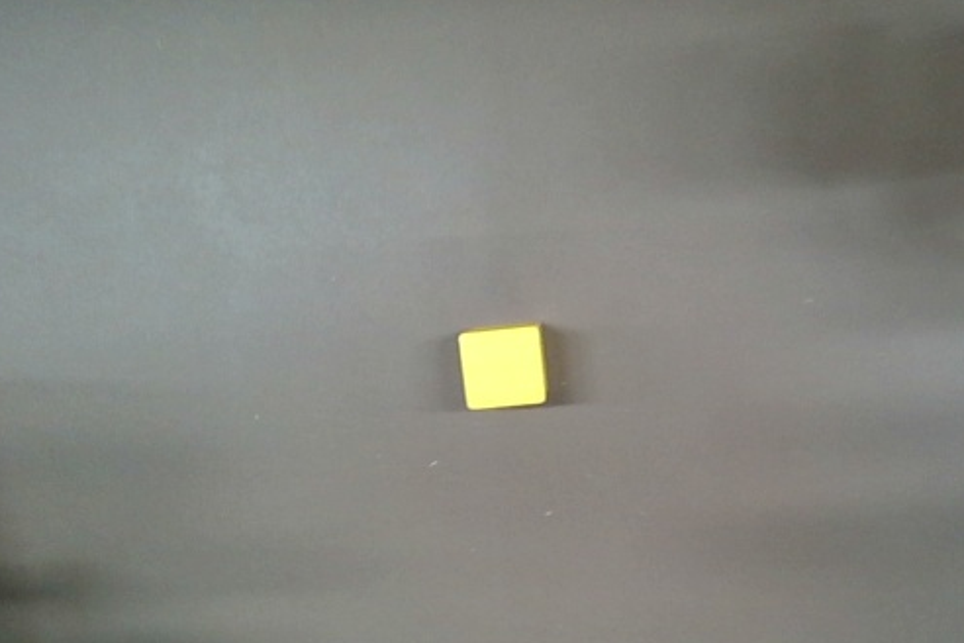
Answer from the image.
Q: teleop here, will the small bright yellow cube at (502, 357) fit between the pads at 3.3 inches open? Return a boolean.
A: True
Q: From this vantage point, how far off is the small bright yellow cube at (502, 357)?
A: 48.3 centimetres
